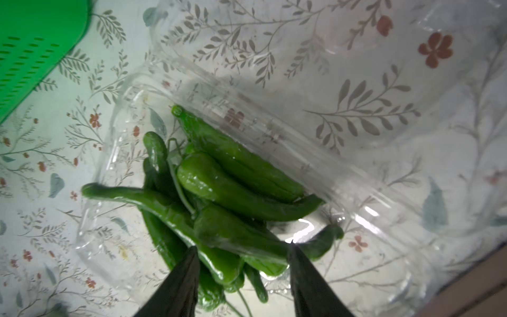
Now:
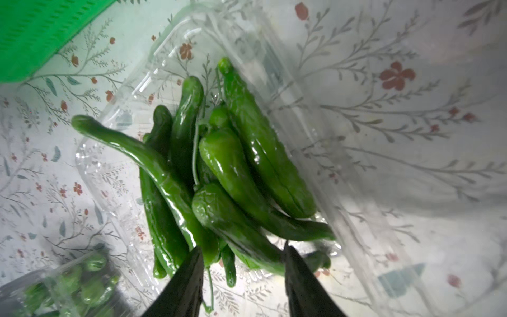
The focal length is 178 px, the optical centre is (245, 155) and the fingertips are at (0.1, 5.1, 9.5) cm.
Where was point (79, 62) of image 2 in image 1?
[11, 142]
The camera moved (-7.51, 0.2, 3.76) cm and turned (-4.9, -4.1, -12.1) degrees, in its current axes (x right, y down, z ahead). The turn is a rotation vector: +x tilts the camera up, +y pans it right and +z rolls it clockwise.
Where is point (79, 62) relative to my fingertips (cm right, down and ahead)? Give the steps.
Same point in image 1: (11, 142)
Lens distortion: small
Corrected for the turn = (11, 142) rotated by (4.9, 4.1, 12.1) degrees = (47, 84)
Disparity in x = 47 - 79 = -32 px
Pixels from centre = 47 - 245 = -198 px
Depth = (focal length * move right - pixels from centre * move ahead) / disparity = (178 * (-7.51) - (-198) * 3.76) / (-32) = (-1336.78 - (-744.48)) / (-32) = -592.3 / (-32) = 18.5 cm
Right of the camera ~ -17.3 cm
Down from the camera ~ -9.0 cm
Offset = (right, down, depth) - fingertips = (-17.3, -9.0, 18.5) - (0.1, 5.1, 9.5) = (-17.4, -14.1, 9.0) cm
Would the fingertips close on that exact spot? no
